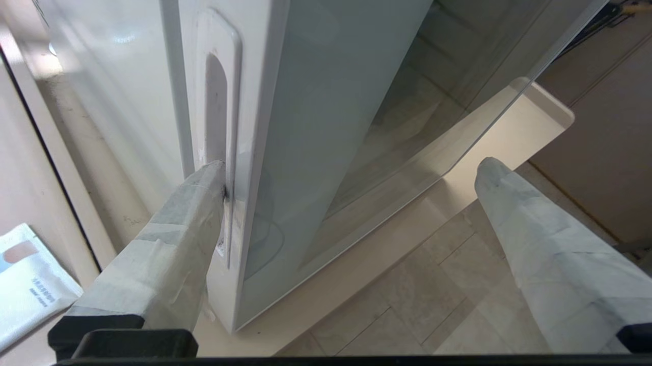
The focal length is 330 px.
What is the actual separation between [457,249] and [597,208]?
0.937 metres

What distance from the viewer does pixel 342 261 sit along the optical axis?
0.398 m

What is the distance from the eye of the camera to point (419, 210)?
1.549 feet

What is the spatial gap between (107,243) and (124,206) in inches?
2.17

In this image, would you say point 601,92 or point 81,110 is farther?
point 601,92

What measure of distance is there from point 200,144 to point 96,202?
0.294 metres

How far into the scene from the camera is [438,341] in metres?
1.323

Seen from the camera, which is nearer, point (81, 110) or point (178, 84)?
point (178, 84)

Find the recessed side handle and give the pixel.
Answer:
(216,101)

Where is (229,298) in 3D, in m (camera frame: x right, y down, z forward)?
(-0.069, 0.080, 0.234)

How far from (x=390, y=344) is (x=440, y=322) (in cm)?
25.5

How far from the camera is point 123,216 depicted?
361 millimetres

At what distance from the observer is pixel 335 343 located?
1.197 metres

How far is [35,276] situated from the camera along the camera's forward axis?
303 mm

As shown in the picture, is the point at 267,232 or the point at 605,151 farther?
the point at 605,151

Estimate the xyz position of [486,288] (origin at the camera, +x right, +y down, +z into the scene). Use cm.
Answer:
(73.3, 47.3, 151.3)

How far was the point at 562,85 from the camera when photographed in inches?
68.54

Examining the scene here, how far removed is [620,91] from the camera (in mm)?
1567
